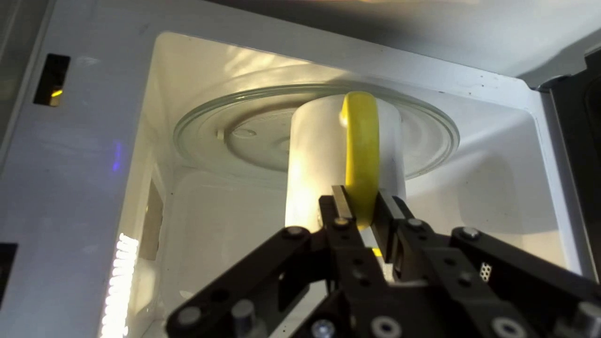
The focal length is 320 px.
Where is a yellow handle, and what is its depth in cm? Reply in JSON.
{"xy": [359, 106], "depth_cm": 16.6}
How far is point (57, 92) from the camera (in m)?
0.153
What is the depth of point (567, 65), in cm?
24.7
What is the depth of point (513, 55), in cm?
25.6
